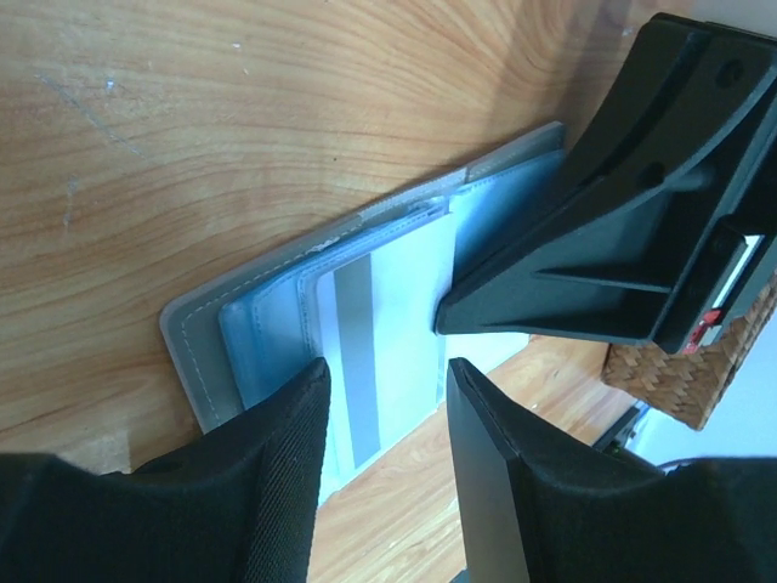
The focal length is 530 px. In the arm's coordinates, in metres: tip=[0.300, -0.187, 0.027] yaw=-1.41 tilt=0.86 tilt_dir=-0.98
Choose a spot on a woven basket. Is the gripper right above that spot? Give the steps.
Woven basket: pixel (676, 381)
Spot straight below the gripper: (353, 342)
Error right in the image ≈ 0.272 m
Error up in the image ≈ -0.155 m
Image right, in the arm's axes = (cos(yaw), sin(yaw)) = (cos(-1.41), sin(-1.41)) = (0.160, -0.987)
Image up, in the arm's axes = (-sin(yaw), cos(yaw)) = (0.987, 0.160)
Move = error right × image right + error up × image up = 0.272 × (0.160, -0.987) + (-0.155) × (0.987, 0.160) = (-0.109, -0.293) m
Target = tip + move = (0.300, -0.187) + (-0.109, -0.293) = (0.191, -0.480) m
Distance to move = √((-0.109)² + (-0.293)²) = 0.313 m
Lined up (within 0.02 m)? 0.313 ≥ 0.02, so no
